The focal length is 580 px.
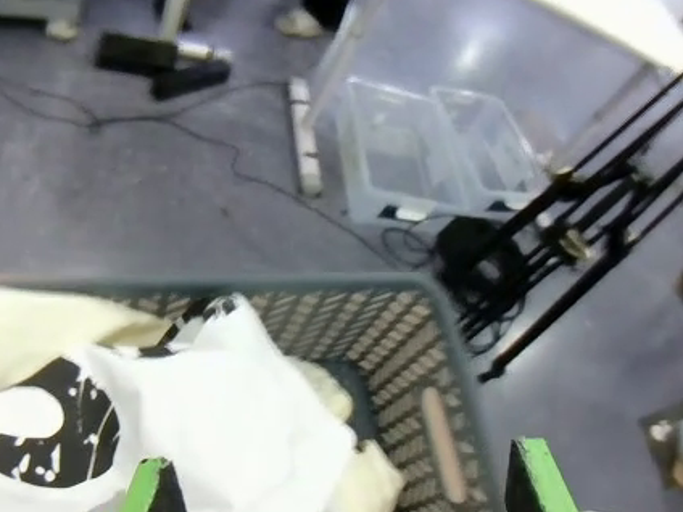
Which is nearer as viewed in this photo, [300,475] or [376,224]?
[300,475]

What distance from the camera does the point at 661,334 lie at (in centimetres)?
214.8

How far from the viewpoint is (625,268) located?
2.272m

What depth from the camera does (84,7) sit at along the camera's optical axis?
1.900 metres

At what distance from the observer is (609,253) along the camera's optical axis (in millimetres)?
1164

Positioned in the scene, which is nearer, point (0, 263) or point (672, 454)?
point (0, 263)

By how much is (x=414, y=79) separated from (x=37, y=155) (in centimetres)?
149.2

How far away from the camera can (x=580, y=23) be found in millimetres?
1262

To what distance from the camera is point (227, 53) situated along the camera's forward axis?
1975mm

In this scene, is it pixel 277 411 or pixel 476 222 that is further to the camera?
pixel 476 222

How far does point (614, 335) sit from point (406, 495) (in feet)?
6.131

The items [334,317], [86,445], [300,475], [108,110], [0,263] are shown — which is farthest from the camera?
[108,110]

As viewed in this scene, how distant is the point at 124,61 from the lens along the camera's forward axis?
175.3 cm

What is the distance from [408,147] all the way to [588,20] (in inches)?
35.42

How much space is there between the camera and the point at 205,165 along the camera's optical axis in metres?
1.707

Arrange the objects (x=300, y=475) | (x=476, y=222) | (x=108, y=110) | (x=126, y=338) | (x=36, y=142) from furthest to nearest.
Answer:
1. (x=476, y=222)
2. (x=108, y=110)
3. (x=36, y=142)
4. (x=126, y=338)
5. (x=300, y=475)

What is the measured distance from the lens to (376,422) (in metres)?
0.458

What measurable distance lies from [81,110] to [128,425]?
65.23 inches

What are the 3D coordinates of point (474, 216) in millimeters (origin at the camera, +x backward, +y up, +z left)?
(-1987, 140, -456)

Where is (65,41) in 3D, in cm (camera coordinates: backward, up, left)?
(-177.5, 75.4, 94.7)

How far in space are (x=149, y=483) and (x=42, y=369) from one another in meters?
0.160

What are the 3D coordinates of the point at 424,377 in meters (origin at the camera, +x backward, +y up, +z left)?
(-0.405, -0.086, -0.058)

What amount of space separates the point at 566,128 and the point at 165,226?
174.8 centimetres
